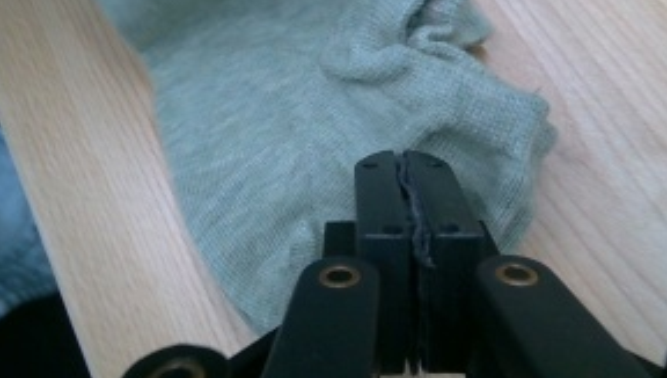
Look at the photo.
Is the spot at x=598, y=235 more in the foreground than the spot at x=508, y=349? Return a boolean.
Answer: false
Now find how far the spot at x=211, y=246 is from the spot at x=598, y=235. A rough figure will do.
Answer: 0.08 m
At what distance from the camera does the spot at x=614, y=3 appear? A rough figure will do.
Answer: 0.12 m
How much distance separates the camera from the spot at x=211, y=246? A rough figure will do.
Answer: 0.10 m
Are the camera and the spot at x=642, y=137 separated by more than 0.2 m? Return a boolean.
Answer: false
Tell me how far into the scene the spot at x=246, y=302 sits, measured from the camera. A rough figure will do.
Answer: 0.10 m
